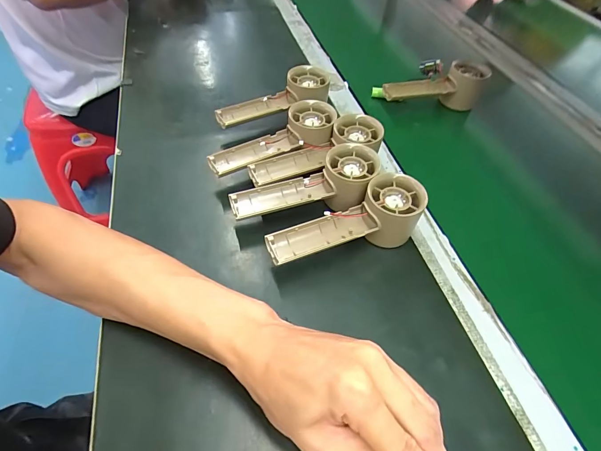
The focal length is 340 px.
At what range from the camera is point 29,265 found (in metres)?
0.269

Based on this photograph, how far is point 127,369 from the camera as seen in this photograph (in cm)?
26.4

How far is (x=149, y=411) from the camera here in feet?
0.807

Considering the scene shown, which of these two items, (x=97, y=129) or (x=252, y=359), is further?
(x=97, y=129)

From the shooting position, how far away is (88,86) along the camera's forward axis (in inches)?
31.20

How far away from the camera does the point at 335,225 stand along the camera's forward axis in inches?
13.12

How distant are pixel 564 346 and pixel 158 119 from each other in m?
0.834

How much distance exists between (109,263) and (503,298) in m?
0.710

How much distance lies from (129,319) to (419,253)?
273 millimetres

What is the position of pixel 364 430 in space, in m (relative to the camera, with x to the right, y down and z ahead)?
(0.032, 0.102, 0.169)

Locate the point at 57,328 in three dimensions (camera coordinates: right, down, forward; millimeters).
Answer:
(-421, 178, 586)

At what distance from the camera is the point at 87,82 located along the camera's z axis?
2.574 ft

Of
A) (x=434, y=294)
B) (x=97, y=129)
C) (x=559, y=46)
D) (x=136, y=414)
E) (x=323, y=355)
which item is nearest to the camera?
(x=323, y=355)

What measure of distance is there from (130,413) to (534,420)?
11.93 inches

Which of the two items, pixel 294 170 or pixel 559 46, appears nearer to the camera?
pixel 294 170

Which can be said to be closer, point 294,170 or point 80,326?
point 294,170

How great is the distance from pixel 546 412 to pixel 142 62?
677 millimetres

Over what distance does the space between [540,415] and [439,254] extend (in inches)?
5.99

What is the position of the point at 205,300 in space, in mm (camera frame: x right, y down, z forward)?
(-68, 54, 241)

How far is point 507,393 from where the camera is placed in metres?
0.271

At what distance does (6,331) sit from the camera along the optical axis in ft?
1.820

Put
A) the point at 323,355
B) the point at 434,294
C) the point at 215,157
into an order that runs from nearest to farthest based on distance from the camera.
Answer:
the point at 323,355 < the point at 434,294 < the point at 215,157

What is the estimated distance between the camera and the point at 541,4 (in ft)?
3.137
